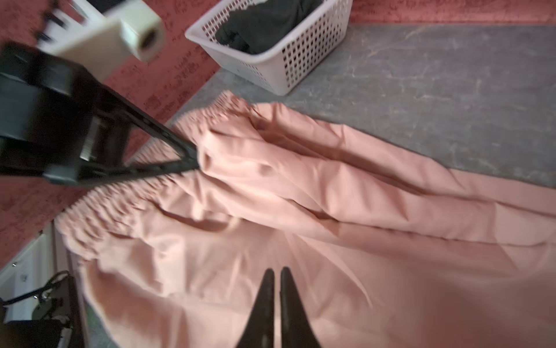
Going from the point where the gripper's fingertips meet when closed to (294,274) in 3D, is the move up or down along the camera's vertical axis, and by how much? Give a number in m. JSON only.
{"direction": "down", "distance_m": 0.036}

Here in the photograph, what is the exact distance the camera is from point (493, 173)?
20.8cm

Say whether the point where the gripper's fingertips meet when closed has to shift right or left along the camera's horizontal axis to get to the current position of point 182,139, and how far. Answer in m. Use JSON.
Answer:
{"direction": "left", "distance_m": 0.072}

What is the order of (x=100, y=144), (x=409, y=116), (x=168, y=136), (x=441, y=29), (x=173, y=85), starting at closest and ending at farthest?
(x=100, y=144)
(x=168, y=136)
(x=409, y=116)
(x=441, y=29)
(x=173, y=85)

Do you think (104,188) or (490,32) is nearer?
(104,188)

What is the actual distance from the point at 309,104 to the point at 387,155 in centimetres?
17.6

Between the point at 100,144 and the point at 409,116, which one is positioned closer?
the point at 100,144

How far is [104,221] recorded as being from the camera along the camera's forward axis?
148 mm

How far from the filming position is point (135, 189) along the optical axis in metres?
0.156

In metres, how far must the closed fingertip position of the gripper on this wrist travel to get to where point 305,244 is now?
0.097

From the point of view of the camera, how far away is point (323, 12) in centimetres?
29.5

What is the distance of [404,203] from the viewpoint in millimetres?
181

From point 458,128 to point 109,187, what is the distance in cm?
37.6

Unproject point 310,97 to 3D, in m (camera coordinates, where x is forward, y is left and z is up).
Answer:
(0.369, -0.068, 0.127)

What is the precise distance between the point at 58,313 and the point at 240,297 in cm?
38.2

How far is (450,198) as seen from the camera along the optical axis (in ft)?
0.619

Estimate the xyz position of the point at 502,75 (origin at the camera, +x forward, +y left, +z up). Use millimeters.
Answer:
(257, -301, 115)

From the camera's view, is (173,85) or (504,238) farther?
(173,85)

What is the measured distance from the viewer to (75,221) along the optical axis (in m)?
0.146

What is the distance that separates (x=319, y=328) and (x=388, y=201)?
114 millimetres

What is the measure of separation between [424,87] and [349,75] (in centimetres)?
11.9

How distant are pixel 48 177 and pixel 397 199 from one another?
257mm

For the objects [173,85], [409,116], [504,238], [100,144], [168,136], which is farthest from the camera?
[173,85]

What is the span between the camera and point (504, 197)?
7.40 inches

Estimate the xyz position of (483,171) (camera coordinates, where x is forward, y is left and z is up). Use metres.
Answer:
(0.212, -0.227, -0.003)

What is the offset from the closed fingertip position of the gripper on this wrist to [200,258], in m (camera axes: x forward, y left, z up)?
(0.067, 0.060, -0.019)

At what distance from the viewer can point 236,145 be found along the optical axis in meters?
0.153
